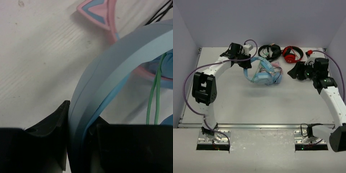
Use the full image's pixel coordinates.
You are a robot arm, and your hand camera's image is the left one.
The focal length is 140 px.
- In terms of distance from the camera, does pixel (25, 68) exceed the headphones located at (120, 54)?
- yes
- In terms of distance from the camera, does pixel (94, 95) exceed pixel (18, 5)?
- no
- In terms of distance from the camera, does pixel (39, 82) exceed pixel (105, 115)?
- no
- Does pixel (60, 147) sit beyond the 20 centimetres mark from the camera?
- no
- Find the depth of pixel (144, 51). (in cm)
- 7.2 centimetres
